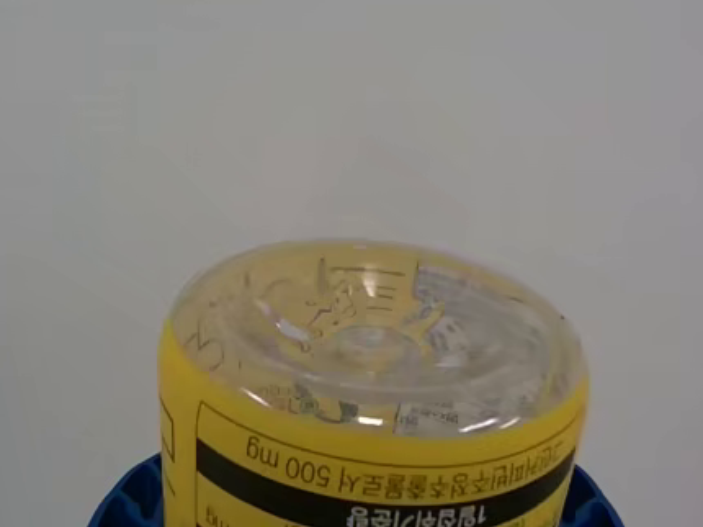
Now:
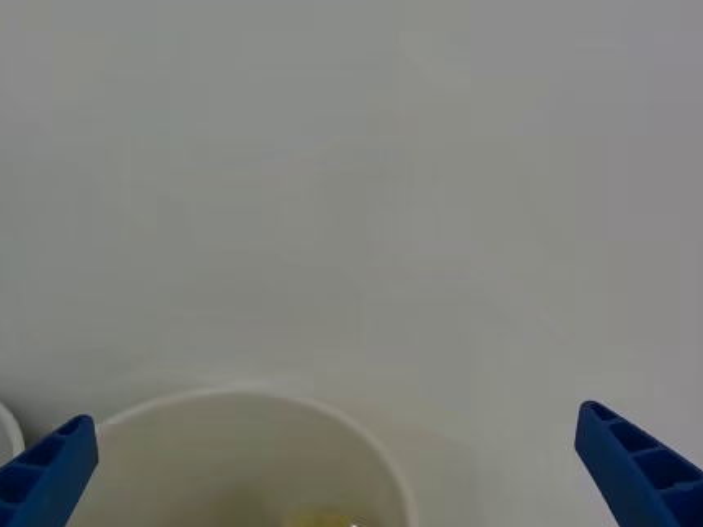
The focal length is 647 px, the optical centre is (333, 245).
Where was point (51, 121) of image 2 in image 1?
[47, 304]
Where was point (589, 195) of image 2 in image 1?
out of view
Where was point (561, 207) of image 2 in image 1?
out of view
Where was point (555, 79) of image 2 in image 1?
out of view
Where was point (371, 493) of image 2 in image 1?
out of view
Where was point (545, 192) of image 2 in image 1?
out of view
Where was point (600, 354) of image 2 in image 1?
out of view
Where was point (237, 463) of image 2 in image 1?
out of view
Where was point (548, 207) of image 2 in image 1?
out of view
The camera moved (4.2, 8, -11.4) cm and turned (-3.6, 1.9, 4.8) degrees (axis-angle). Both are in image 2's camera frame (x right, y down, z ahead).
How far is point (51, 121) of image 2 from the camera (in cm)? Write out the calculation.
In image 1: (47, 304)
Lens distortion: small
Without the rotation = (47, 304) rotated by (3.6, -1.9, -4.8) degrees = (27, 289)
Shift in y = 289 - 121 = 168 px
Pixels from centre = 289 - 245 = 44 px
Depth = (focal length × move down - pixels from centre × move ahead) / shift = (647 × 8 - 44 × (-11.4)) / 168 = (5176 - (-501.6)) / 168 = 5677.6 / 168 = 33.8 cm
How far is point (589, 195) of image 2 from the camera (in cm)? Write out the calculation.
In image 1: out of view, so can't triangulate
Depth by eye ≈ 33.4 cm
